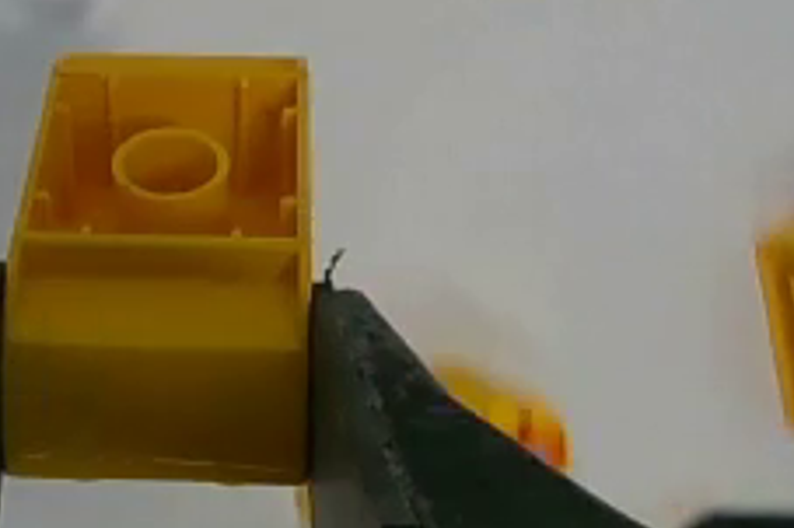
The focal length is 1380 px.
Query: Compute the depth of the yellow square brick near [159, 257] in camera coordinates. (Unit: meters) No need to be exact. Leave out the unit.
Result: 0.14
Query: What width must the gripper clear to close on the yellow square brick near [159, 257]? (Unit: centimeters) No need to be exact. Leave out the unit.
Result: 3
